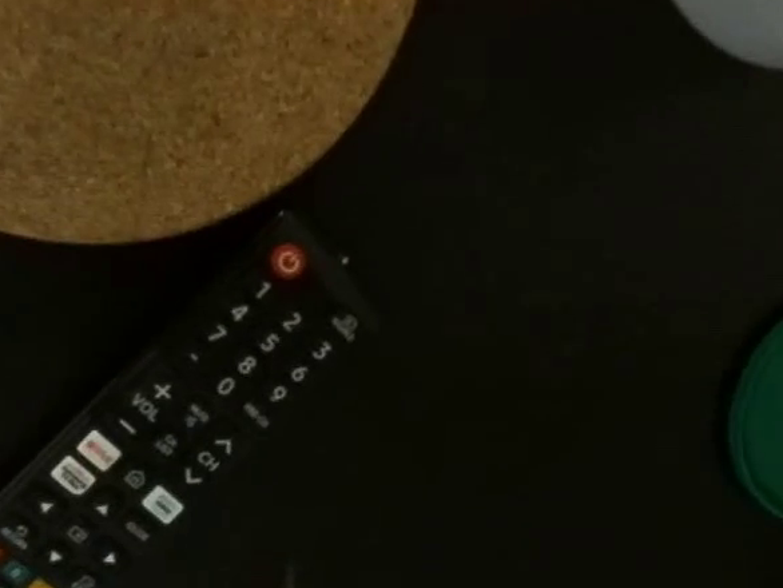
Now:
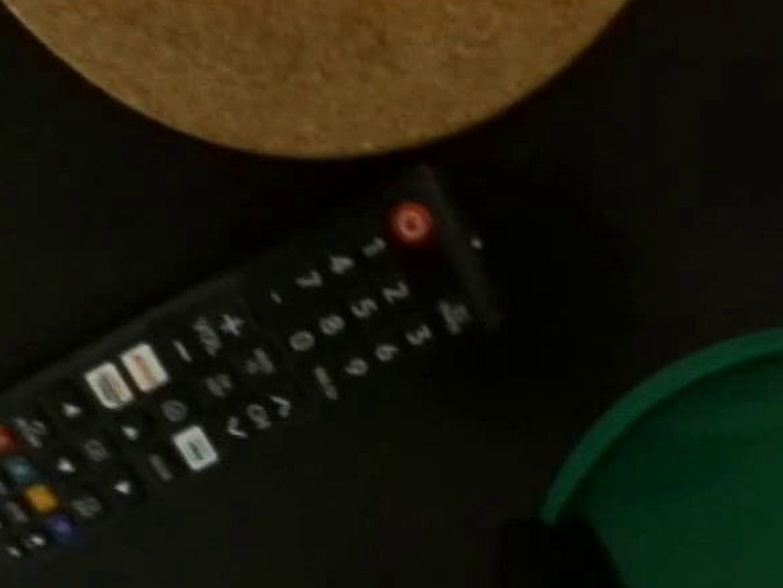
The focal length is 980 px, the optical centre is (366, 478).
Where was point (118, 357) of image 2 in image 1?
[74, 448]
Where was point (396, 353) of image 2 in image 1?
[307, 372]
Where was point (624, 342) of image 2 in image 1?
[491, 304]
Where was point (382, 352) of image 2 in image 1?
[296, 374]
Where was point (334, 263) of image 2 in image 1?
[235, 313]
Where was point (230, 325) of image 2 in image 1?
[162, 392]
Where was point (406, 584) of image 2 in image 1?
[376, 564]
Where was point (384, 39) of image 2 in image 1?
[216, 117]
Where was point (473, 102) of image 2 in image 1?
[306, 146]
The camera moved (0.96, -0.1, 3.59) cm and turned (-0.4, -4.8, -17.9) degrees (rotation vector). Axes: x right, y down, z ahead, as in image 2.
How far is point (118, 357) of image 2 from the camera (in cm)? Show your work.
Match in image 1: (74, 448)
Lens distortion: small
With the camera's turn undone = (74, 448) rotated by (0.4, 4.8, 17.9) degrees = (184, 368)
Disparity in x = 184 - 118 = 66 px
Pixels from centre = 184 - 366 = -182 px
Depth = (focal length * move right - pixels from centre * move ahead) / disparity = (980 * 0.96 - (-182) * 3.59) / 66 = (940.8 - (-653.38)) / 66 = 1594.18 / 66 = 24.2 cm
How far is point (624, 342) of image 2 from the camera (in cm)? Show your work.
Match in image 1: (491, 304)
Lens distortion: small
With the camera's turn undone = (491, 304) rotated by (0.4, 4.8, 17.9) degrees = (624, 355)
Disparity in y = 355 - 342 = 13 px
Pixels from centre = 355 - 478 = -123 px
Depth = (focal length * move down - pixels from centre * move ahead) / disparity = (980 * (-0.1) - (-123) * 3.59) / 13 = (-98 - (-441.57)) / 13 = 343.57 / 13 = 26.4 cm
